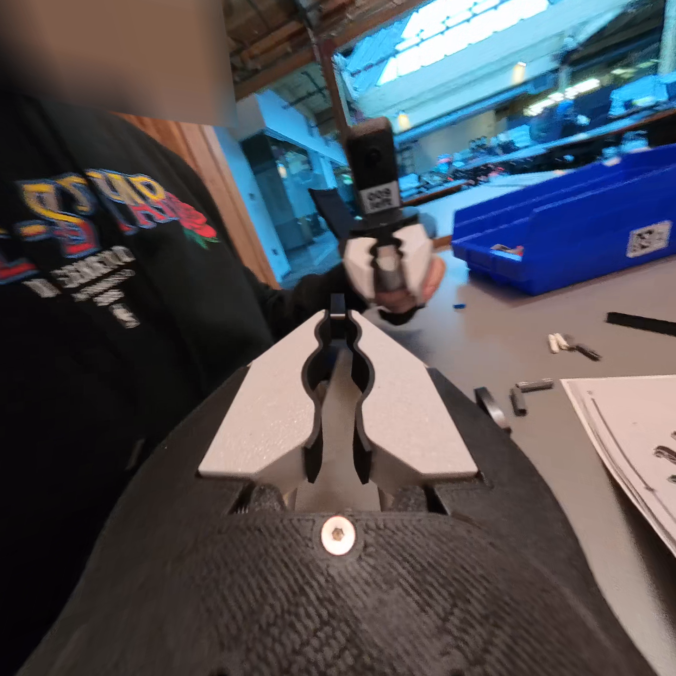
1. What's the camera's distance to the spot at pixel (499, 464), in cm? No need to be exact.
7
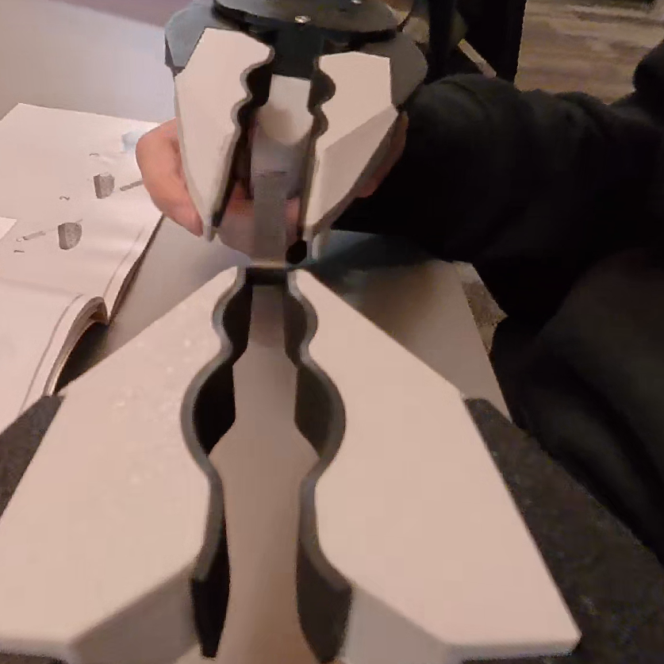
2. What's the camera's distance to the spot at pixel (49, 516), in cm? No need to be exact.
7
